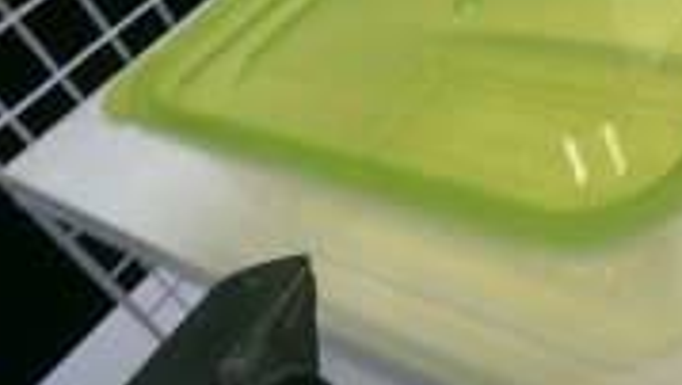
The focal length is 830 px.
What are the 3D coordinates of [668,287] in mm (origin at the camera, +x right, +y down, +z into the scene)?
(65, 19, 157)

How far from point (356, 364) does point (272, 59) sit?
7.7cm

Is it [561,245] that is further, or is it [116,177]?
[116,177]

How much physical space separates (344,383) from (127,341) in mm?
198

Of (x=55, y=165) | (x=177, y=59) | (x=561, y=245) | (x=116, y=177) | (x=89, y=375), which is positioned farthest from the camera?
(x=89, y=375)

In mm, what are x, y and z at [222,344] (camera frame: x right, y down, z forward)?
(-11, 15, 83)

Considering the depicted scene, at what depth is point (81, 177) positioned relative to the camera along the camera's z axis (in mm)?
303

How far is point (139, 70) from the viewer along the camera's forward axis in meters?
0.217

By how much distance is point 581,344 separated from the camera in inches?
6.17

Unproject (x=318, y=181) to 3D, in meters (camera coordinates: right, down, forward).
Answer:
(-0.003, -0.002, 0.152)

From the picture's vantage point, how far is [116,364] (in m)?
0.563

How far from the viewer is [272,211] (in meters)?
0.239

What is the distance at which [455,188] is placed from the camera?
0.430 ft

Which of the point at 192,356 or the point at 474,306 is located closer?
the point at 192,356

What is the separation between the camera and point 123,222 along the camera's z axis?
0.881ft

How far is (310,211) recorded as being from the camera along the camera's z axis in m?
0.230

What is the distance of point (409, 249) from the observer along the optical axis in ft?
0.655

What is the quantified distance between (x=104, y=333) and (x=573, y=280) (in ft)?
1.569

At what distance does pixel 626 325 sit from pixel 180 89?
4.59 inches

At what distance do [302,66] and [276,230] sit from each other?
0.154 ft

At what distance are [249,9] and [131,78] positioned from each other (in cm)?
3.4

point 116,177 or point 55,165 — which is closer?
point 116,177

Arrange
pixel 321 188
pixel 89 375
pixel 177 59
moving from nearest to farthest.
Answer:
1. pixel 321 188
2. pixel 177 59
3. pixel 89 375
